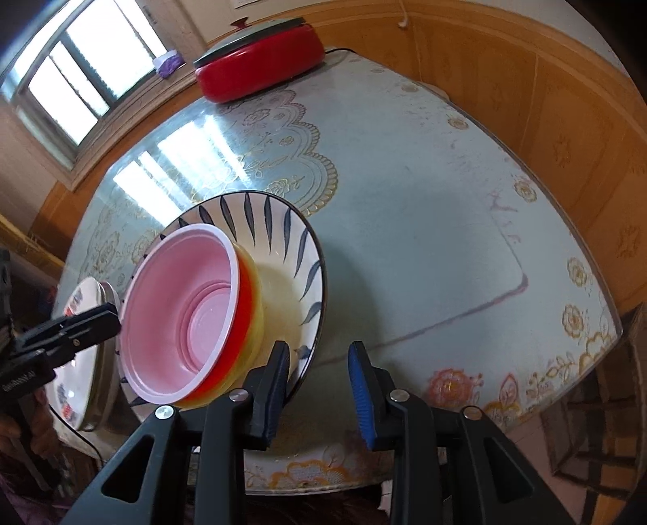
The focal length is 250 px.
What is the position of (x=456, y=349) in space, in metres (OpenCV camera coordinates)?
(0.090, 0.045, 0.140)

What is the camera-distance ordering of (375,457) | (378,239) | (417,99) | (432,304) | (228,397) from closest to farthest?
(228,397) → (375,457) → (432,304) → (378,239) → (417,99)

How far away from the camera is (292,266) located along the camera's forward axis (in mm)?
166

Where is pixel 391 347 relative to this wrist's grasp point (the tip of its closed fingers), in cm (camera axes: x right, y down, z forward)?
(4.7, 0.7, 2.4)

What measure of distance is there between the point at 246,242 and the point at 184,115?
68.2 cm

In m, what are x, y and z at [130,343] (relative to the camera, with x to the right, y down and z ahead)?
(-0.135, 0.045, 0.137)

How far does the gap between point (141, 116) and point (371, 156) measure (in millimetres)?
1534

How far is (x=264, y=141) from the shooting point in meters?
0.305

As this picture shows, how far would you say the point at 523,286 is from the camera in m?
0.139

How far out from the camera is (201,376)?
0.100 metres

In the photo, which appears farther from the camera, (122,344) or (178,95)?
(178,95)

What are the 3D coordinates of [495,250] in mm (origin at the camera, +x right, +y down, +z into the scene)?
(137, -24, 157)

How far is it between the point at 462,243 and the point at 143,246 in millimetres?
382

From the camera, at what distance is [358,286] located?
178mm

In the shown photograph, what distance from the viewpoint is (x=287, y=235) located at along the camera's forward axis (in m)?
0.159

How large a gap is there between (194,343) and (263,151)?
25.4 cm

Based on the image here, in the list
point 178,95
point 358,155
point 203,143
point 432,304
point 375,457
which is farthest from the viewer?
point 178,95

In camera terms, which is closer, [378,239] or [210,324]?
[210,324]

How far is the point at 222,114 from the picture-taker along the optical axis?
425 mm

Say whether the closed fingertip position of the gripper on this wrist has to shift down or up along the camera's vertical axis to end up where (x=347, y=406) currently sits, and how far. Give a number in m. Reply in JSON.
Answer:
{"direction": "down", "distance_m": 0.045}

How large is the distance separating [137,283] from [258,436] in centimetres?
15.5

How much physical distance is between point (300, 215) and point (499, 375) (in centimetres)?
16.4

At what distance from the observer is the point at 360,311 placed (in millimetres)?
170

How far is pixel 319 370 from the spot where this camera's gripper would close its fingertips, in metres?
0.039

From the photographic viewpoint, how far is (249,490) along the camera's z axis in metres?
0.132

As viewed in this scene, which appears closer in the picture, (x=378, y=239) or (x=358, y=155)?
(x=378, y=239)

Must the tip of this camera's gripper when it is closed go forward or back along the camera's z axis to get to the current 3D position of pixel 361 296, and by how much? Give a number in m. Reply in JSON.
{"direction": "forward", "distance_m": 0.045}
